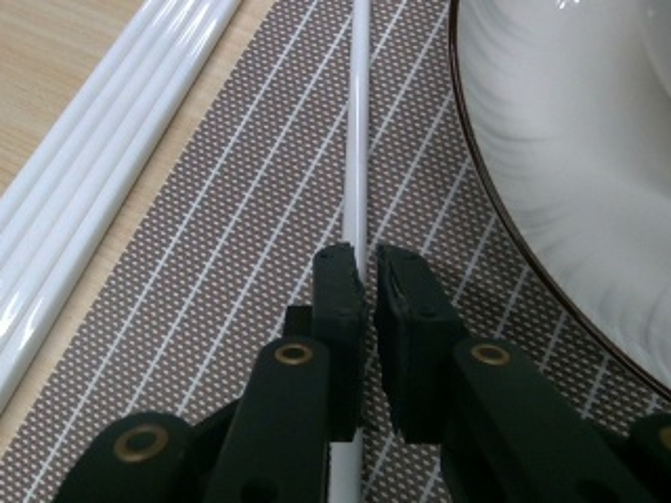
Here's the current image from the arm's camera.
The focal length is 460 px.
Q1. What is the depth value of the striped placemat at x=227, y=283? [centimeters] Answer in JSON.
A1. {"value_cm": 12.4}

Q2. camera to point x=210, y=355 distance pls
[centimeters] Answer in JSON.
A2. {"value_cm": 12.0}

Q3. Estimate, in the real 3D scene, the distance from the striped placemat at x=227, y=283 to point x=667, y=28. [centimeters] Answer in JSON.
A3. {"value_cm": 13.6}

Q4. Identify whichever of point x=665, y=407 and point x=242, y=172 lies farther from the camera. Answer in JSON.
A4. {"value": "point x=242, y=172"}

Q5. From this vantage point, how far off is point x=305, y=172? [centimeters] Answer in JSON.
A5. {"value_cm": 12.9}

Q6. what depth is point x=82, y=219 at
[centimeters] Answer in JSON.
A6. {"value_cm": 12.9}

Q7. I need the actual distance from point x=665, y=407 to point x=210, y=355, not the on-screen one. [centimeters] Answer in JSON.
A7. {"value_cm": 11.0}

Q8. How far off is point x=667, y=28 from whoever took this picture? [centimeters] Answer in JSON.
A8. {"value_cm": 12.2}

